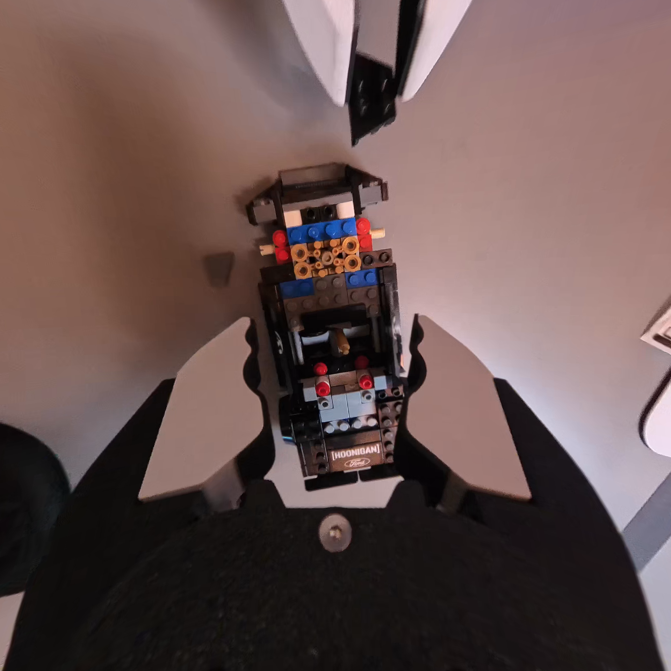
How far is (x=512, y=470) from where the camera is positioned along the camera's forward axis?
63mm

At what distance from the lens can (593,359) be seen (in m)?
0.187

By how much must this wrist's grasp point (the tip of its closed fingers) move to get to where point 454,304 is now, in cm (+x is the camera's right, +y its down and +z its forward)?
(7.2, -1.0, 2.6)

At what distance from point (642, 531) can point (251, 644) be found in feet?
1.163

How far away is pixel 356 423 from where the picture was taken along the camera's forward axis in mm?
159

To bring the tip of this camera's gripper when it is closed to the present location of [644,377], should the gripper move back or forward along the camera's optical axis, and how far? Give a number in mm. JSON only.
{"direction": "forward", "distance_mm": 49}

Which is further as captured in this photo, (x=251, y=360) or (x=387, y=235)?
(x=387, y=235)

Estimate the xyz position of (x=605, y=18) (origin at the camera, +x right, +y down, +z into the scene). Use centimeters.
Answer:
(12.9, -15.1, 13.4)

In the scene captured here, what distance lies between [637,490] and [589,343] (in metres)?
0.143

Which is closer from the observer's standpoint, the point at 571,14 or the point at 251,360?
the point at 251,360

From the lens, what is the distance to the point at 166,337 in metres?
0.164

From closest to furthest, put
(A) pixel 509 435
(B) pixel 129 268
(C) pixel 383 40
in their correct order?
(A) pixel 509 435 → (C) pixel 383 40 → (B) pixel 129 268

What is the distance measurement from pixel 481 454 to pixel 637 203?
19.5 centimetres

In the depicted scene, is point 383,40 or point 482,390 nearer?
point 482,390

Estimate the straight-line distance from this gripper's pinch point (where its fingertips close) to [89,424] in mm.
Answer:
169

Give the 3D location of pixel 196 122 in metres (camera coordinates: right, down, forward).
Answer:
(-0.067, -0.103, 0.135)

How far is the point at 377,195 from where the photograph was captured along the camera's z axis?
12.8cm

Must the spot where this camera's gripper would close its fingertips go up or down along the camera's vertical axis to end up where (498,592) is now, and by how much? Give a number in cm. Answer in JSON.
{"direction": "down", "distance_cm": 4.7}

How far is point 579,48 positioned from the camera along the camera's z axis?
13.7 centimetres

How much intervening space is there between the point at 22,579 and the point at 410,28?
34.3 centimetres

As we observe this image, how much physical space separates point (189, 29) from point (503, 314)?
0.704ft

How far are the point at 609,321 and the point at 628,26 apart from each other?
0.151 meters

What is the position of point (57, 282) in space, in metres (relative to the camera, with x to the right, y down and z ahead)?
(-0.150, -0.028, 0.152)

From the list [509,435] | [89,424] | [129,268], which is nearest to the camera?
[509,435]

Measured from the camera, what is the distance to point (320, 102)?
0.137 meters

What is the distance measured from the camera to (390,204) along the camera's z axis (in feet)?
0.498

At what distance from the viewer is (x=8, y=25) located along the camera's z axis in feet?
0.396
